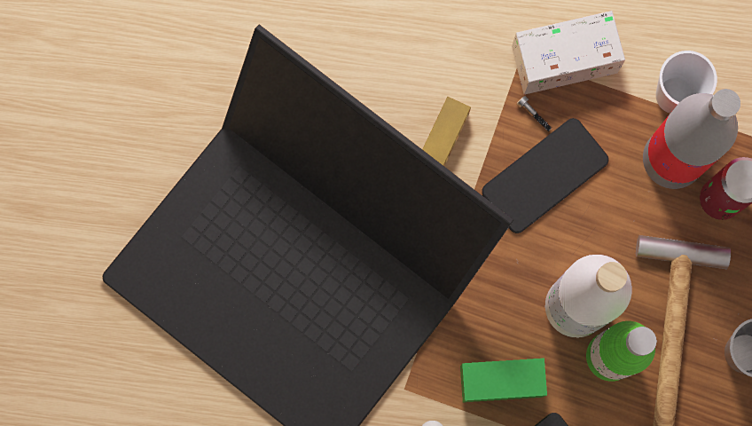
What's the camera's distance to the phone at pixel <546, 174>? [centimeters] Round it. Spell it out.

one hundred ninety-six centimetres

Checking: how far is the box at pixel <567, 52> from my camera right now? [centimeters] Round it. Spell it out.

one hundred ninety-three centimetres

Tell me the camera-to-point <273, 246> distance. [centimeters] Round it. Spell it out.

one hundred ninety-four centimetres

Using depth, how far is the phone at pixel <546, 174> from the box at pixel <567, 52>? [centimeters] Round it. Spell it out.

fifteen centimetres

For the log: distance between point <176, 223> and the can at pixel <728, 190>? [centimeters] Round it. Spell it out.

sixty-six centimetres

